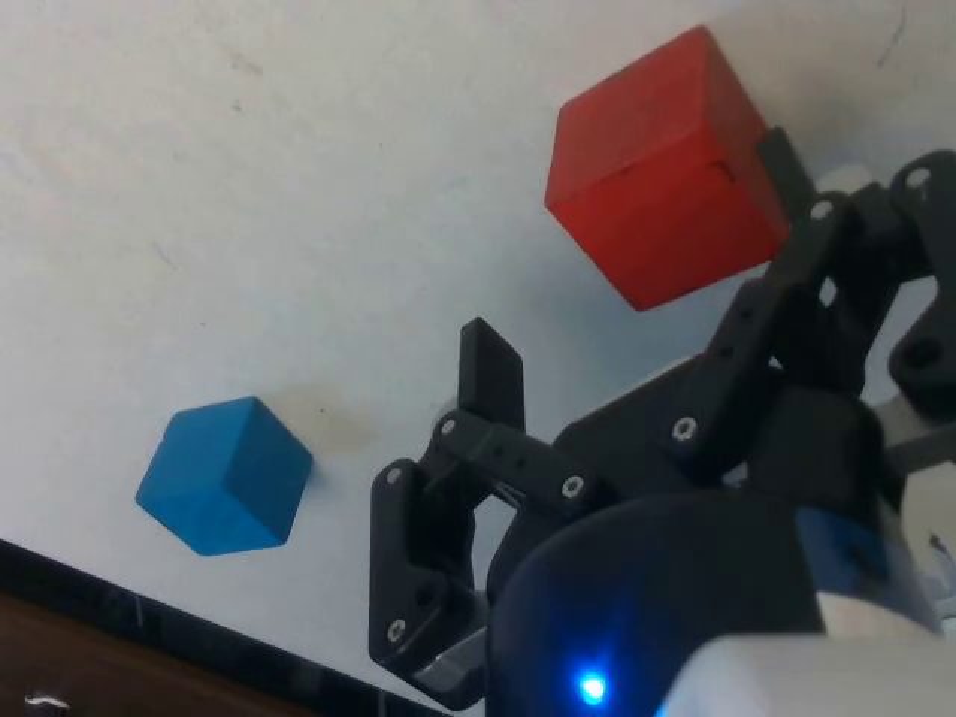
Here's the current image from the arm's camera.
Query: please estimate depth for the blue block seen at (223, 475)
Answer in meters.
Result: 0.383
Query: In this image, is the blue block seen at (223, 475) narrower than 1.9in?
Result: no
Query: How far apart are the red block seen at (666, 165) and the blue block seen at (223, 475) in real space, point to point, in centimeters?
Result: 23.8
